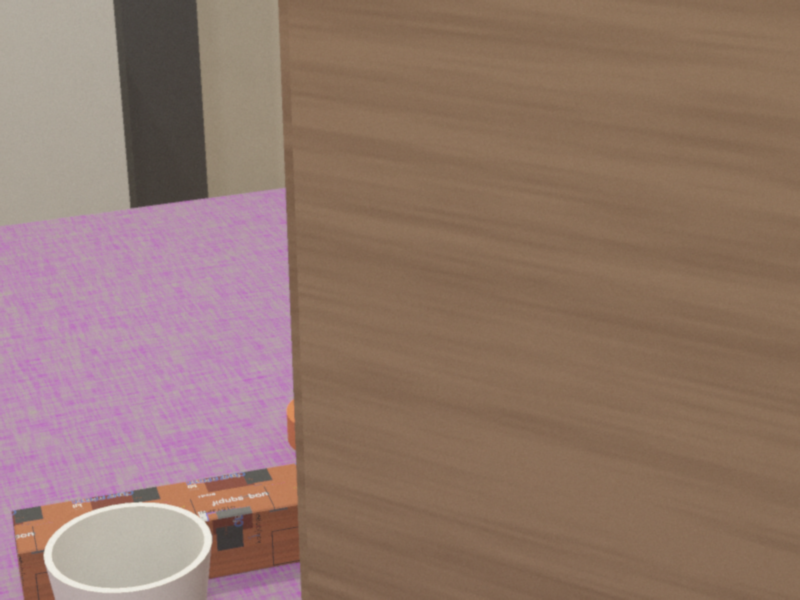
Input: Estimate how far from the lens pixel (433, 120) is. Roughly is fine.
Output: 502 mm
Input: Estimate how far from the lens pixel (21, 545) is. Roughly is fine.
Output: 708 mm
Input: Estimate how far from the lens pixel (495, 506) is. Roughly is fine.
Output: 547 mm
Input: Estimate how far from the lens pixel (239, 508) is. Roughly is fine.
Output: 739 mm
Input: Estimate how far from the lens pixel (459, 159) is. Roughly is fine.
Output: 502 mm
Input: Estimate how far from the lens pixel (787, 462) is. Roughly is fine.
Output: 479 mm
Input: Say the depth of pixel (746, 403). Roughly is fine.
Output: 479 mm
Input: Based on this photo, what's the distance between pixel (433, 120) and pixel (495, 506)? Roughly is fine.
Output: 150 mm
